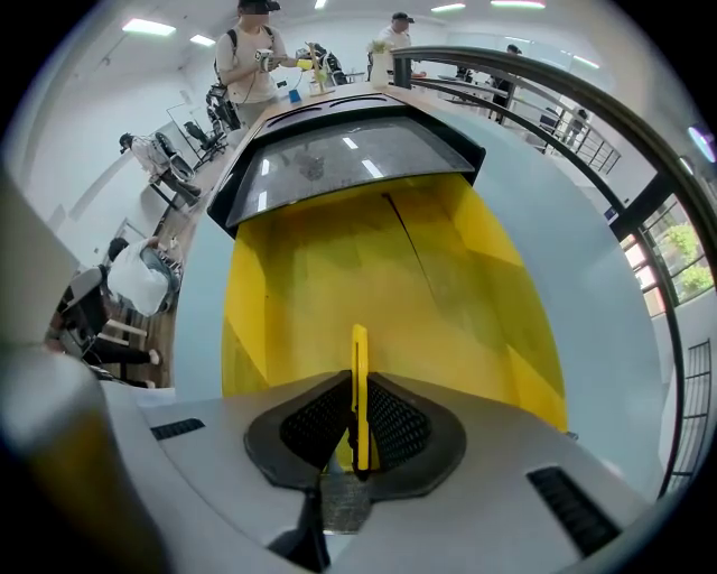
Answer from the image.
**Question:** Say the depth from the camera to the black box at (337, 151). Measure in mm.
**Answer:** 120 mm

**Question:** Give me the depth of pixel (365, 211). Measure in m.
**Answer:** 0.158 m

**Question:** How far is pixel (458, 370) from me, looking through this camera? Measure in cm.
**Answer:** 10.0 cm

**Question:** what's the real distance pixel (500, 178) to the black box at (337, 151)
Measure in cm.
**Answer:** 23.7 cm

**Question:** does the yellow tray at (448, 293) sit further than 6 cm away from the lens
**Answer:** yes

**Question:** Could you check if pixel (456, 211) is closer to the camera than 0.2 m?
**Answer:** yes

